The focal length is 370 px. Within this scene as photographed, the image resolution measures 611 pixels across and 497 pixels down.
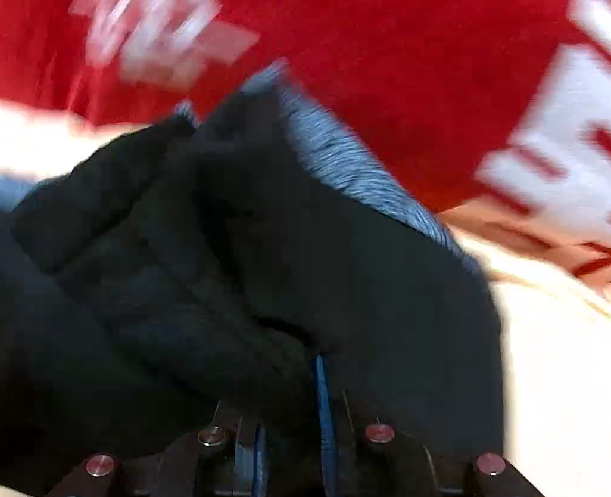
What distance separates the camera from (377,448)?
0.231 feet

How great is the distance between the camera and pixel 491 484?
57 mm

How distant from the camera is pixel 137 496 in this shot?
0.192ft

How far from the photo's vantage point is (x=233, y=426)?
7.9cm
